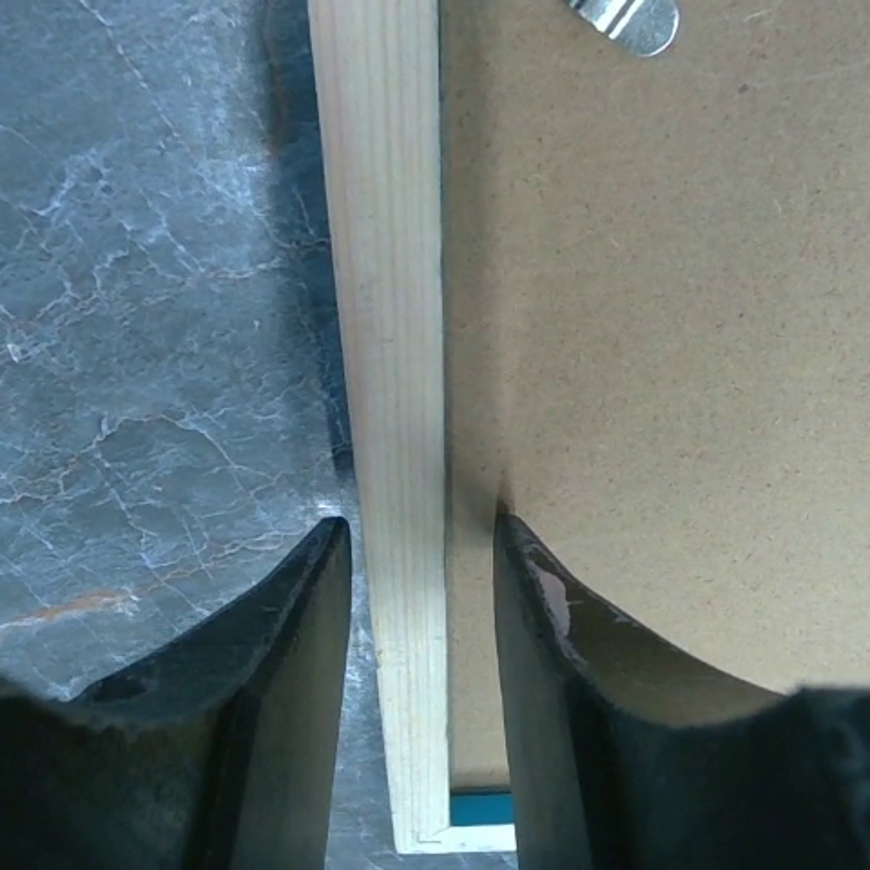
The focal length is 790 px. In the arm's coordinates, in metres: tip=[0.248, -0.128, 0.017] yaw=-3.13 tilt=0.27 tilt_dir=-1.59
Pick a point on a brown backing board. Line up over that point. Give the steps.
Brown backing board: at (814, 231)
Where the gripper would land: (419, 535)
Error right in the picture ≈ 0.062 m
Error up in the picture ≈ 0.057 m
Picture right, in the arm's axes = (cos(yaw), sin(yaw)) = (cos(-3.13), sin(-3.13)) = (-1.000, -0.012)
Picture up, in the arm's axes = (-sin(yaw), cos(yaw)) = (0.012, -1.000)
Move = error right × picture right + error up × picture up = 0.062 × (-1.000, -0.012) + 0.057 × (0.012, -1.000) = (-0.061, -0.058) m
New position = tip + move = (0.248, -0.128) + (-0.061, -0.058) = (0.187, -0.186) m
Distance to move = √((-0.061)² + (-0.058)²) = 0.084 m
Already lined up (within 0.02 m)? 0.084 ≥ 0.02, so no
